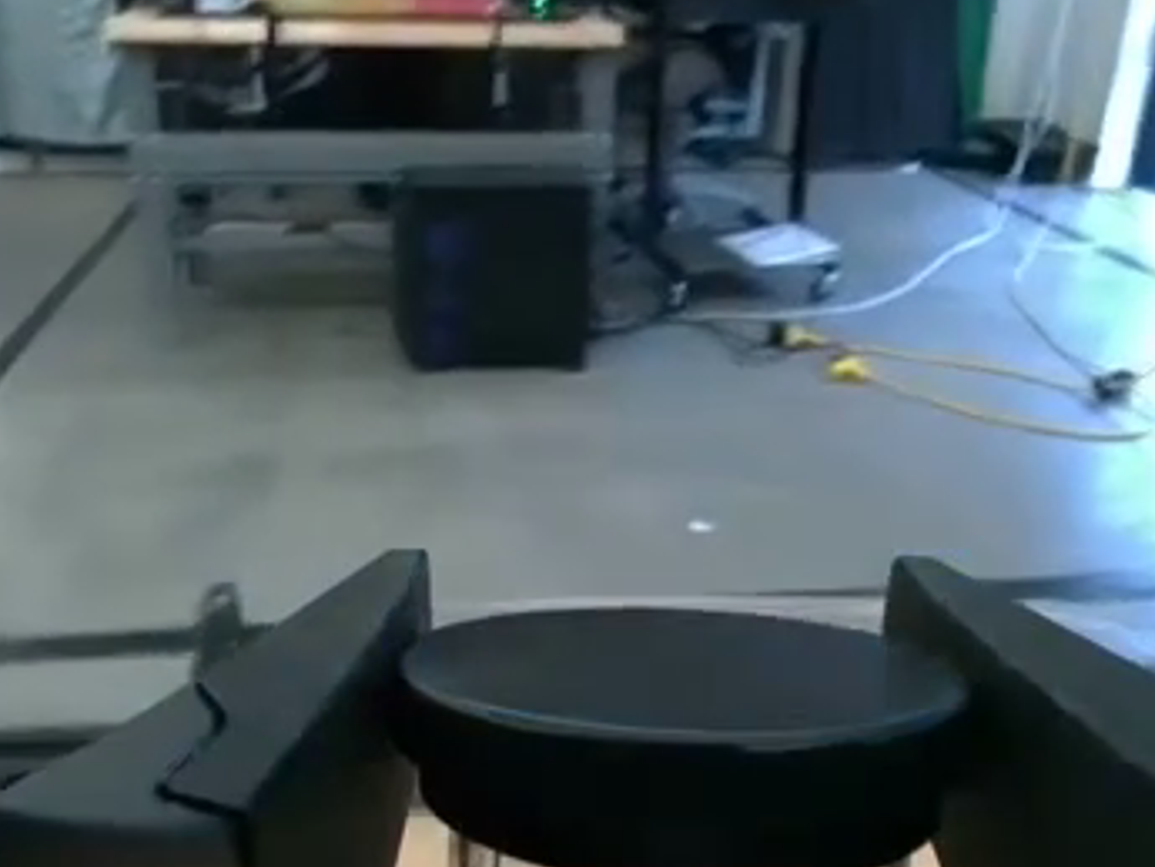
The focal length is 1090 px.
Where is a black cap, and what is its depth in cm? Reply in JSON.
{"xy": [677, 711], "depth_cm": 7.8}
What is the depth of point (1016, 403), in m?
2.721
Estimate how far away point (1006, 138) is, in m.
5.030
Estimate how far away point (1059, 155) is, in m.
4.978
